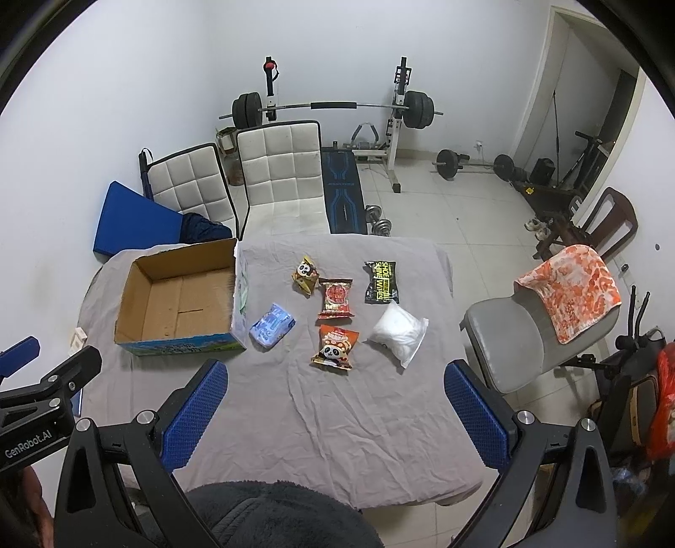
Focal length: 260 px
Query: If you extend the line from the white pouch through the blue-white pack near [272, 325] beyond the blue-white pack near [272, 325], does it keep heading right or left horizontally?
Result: Left.
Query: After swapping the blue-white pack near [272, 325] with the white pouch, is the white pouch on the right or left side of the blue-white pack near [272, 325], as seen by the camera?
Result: Left.
